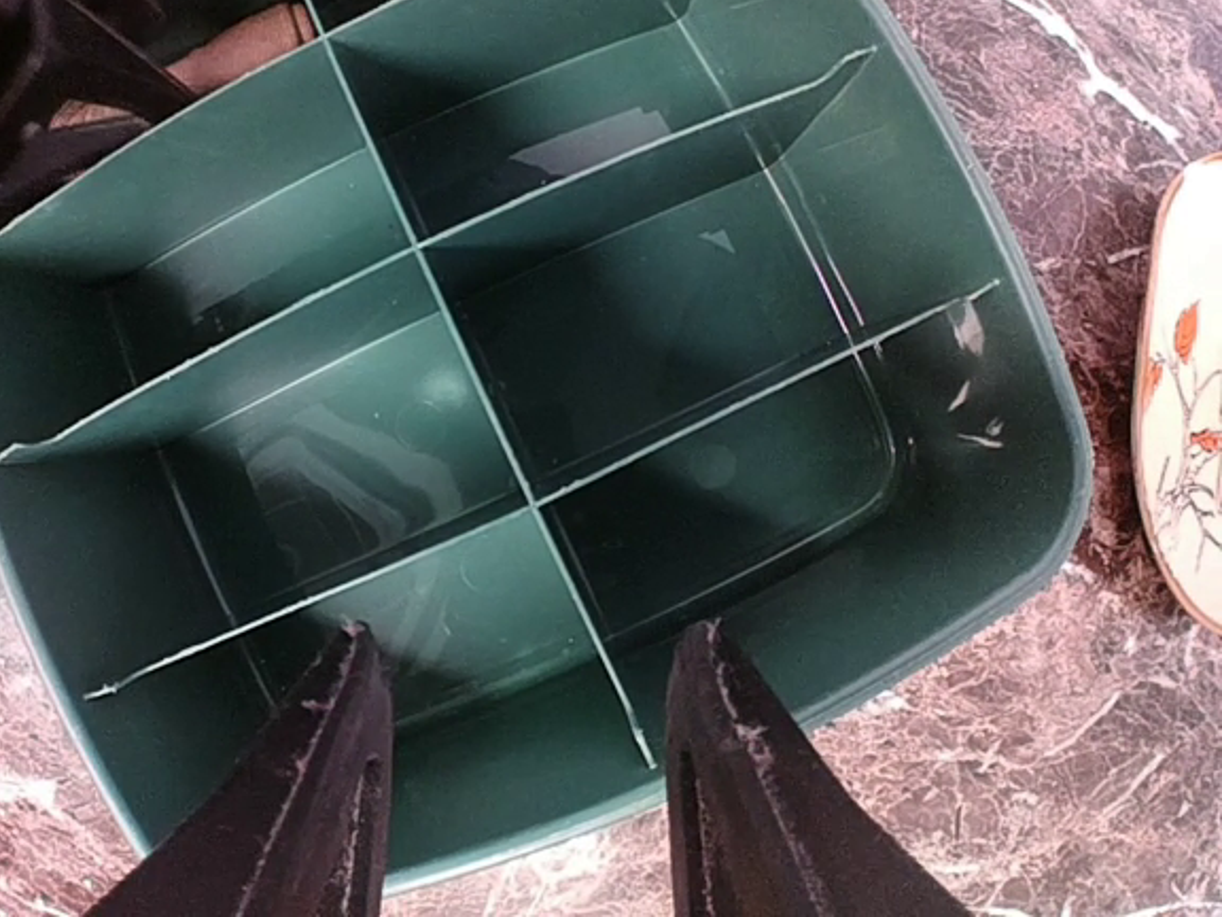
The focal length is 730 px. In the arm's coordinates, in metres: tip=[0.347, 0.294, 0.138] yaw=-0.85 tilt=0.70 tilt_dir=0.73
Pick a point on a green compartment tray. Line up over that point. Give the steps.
Green compartment tray: at (582, 310)
Going straight down, the gripper lands at: (532, 678)
Gap right in the image ~ 0.016 m
Gap up in the image ~ 0.107 m
Image right, in the arm's axes = (cos(yaw), sin(yaw)) = (cos(-0.85), sin(-0.85)) = (0.660, -0.751)
Image up, in the arm's axes = (-sin(yaw), cos(yaw)) = (0.751, 0.660)
Move = gap right * image right + gap up * image up = 0.016 * (0.660, -0.751) + 0.107 * (0.751, 0.660) = (0.091, 0.059) m
New position = tip + move = (0.347, 0.294) + (0.091, 0.059) = (0.438, 0.353) m
Distance to move = sqrt(0.091**2 + 0.059**2) = 0.108 m
Already lined up (within 0.02 m)? 0.108 >= 0.02, so no
